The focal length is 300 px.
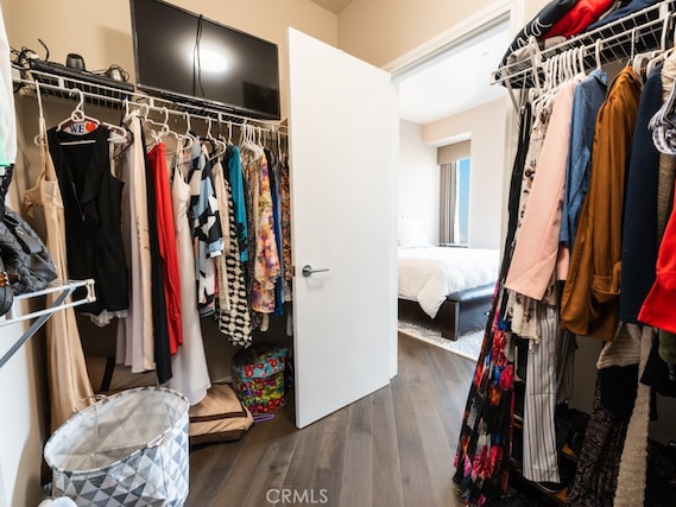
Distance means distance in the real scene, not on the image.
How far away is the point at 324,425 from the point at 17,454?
1258 mm

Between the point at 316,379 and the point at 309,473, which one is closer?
the point at 309,473

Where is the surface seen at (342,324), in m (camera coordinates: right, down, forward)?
(0.03, 0.43, 1.81)

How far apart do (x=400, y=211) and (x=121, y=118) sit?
4.71 metres

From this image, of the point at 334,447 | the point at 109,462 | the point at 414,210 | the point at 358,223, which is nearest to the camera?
the point at 109,462

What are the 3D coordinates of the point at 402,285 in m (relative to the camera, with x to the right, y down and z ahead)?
(0.66, 0.33, 3.14)

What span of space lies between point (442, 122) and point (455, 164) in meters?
0.86

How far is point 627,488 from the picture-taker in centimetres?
80

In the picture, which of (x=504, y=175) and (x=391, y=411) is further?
(x=391, y=411)

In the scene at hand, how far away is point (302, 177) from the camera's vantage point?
61.8 inches

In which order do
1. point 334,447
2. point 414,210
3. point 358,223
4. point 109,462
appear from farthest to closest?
point 414,210
point 358,223
point 334,447
point 109,462

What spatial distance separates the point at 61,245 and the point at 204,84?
1.00 meters

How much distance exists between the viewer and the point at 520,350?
1068 millimetres

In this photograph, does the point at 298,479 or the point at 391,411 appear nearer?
the point at 298,479

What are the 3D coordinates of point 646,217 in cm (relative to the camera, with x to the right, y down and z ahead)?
(68, -8, 67)

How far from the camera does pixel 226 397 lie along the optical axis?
1.72 meters

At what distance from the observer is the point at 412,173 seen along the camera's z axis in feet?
18.8

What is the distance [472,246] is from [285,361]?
4182mm

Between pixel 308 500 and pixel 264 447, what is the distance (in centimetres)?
39

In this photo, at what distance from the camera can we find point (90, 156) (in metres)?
1.27

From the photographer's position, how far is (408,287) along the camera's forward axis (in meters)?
3.08

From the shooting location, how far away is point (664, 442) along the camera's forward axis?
108 centimetres

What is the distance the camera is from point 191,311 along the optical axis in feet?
4.79
